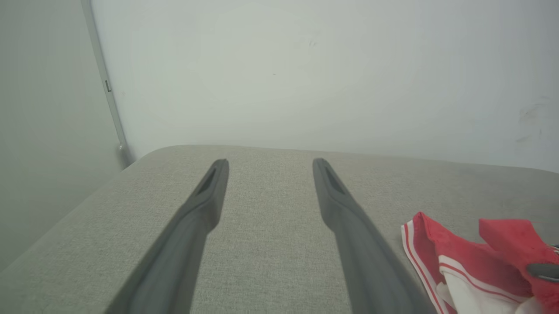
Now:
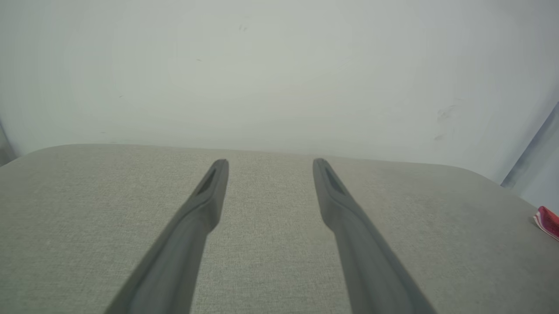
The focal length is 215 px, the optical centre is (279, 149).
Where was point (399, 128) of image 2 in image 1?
[473, 130]
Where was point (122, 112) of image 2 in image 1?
[213, 119]
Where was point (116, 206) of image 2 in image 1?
[232, 187]
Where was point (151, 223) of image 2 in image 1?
[260, 200]
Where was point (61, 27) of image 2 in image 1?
[173, 55]
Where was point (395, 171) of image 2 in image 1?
[471, 172]
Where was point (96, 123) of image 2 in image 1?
[193, 129]
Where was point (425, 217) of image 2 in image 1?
[503, 214]
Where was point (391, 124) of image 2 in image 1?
[464, 126]
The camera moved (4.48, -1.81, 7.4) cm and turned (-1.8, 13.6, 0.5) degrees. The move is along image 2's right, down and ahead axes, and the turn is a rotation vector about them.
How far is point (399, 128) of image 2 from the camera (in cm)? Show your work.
In image 1: (473, 130)
Lens distortion: too large to triangulate
Depth by eye ≈ 73.9 cm
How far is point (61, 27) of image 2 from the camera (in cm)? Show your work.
In image 1: (173, 55)
Lens distortion: too large to triangulate
Depth by eye ≈ 47.4 cm
